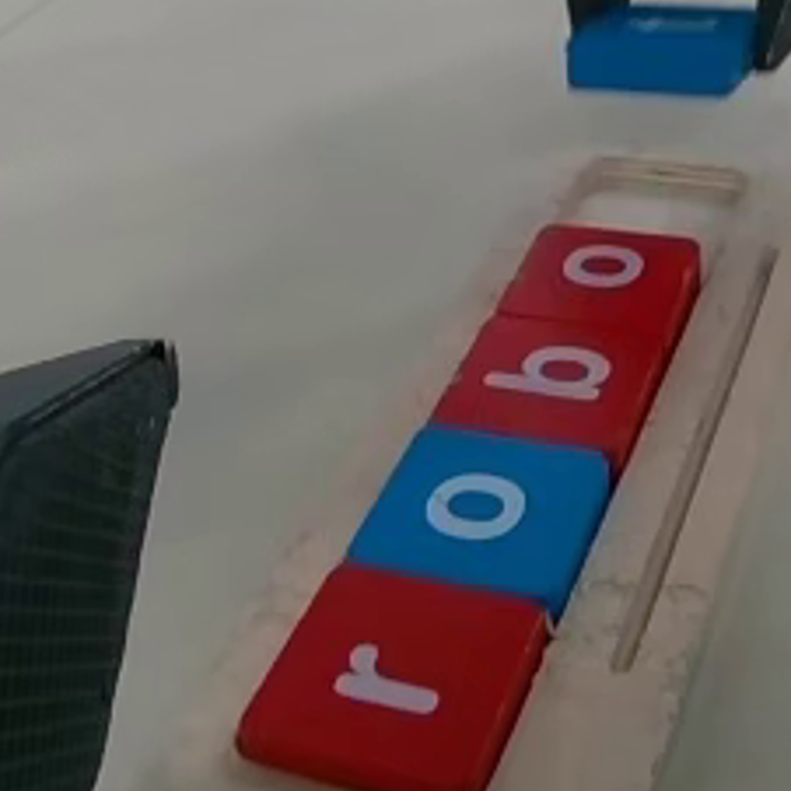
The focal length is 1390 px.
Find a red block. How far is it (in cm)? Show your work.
Pixel: (393, 691)
Endpoints: (281, 652), (517, 716)
Apparent size = √((517 - 281)² + (716 - 652)²) = 245 px
Real size ≈ 3.2 cm
Distance = focal length × real size / apparent size = 1390 × 3.2 / 245 = 18.2 cm
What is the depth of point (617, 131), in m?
0.32
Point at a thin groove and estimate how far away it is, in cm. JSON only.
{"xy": [750, 306], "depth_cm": 25.1}
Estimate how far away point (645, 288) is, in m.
0.25
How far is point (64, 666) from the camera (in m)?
0.08
